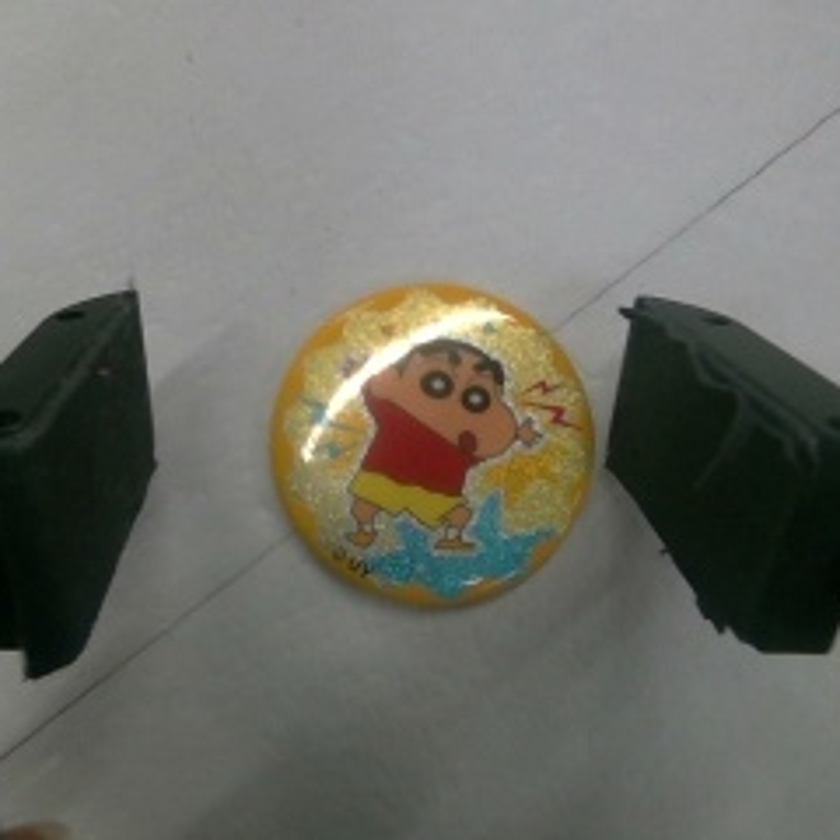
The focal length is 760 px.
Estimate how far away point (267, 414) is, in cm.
10.9
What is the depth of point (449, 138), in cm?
11.4
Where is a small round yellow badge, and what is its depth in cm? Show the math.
Location: (432, 432)
Edges: (274, 444), (593, 444)
Size in pixels = 593 − 274 = 319 px
Actual size ≈ 4.3 cm
Distance from the camera = focal length × actual size / size in pixels = 760 × 4.3 / 319 = 10.2 cm
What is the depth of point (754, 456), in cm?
6.8
